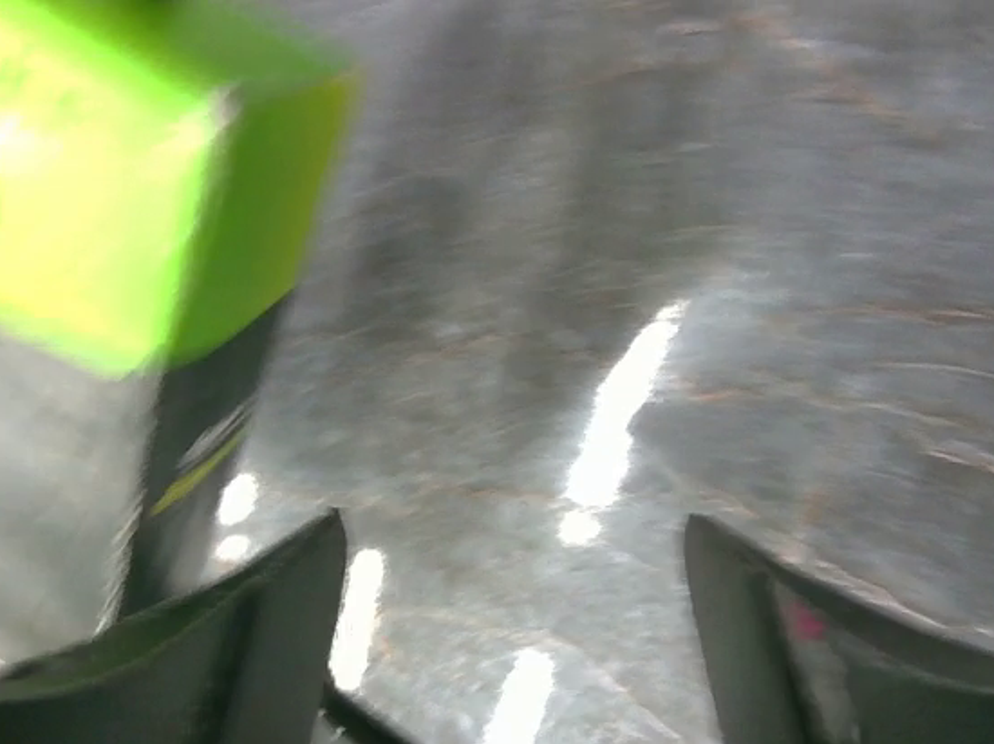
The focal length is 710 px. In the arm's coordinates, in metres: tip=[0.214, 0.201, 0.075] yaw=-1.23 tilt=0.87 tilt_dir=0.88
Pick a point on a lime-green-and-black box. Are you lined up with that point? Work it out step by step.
Lime-green-and-black box: pixel (141, 145)
Spot straight below the gripper: (632, 477)
Gap right in the image ≈ -0.024 m
Gap up in the image ≈ 0.069 m
Image right, in the arm's axes = (cos(yaw), sin(yaw)) = (cos(-1.23), sin(-1.23)) = (0.334, -0.942)
Image up, in the arm's axes = (-sin(yaw), cos(yaw)) = (0.942, 0.334)
Move = gap right × image right + gap up × image up = -0.024 × (0.334, -0.942) + 0.069 × (0.942, 0.334) = (0.057, 0.046) m
Goal = tip + move = (0.214, 0.201) + (0.057, 0.046) = (0.271, 0.247) m
Distance to move = √(0.057² + 0.046²) = 0.073 m
Lined up (within 0.02 m)? 0.073 ≥ 0.02, so no
